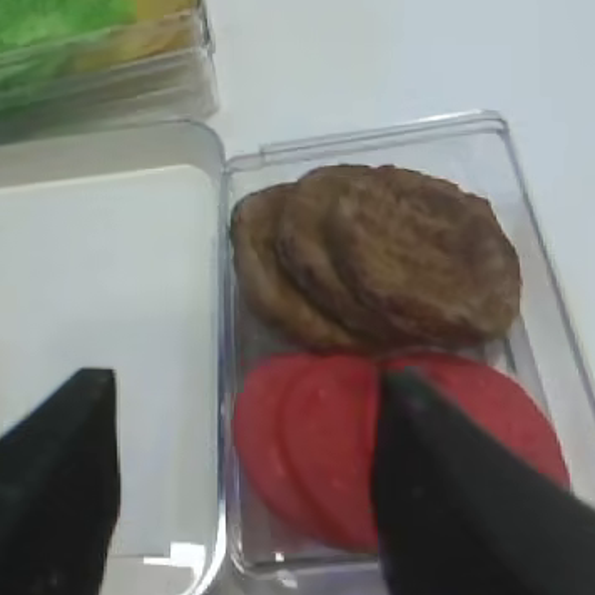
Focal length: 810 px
sideways alignment to the slice @ [331, 406] = 3.3 cm to the right
forward gap from fingertips along the tool axis to the slice @ [331, 406] = 16.4 cm
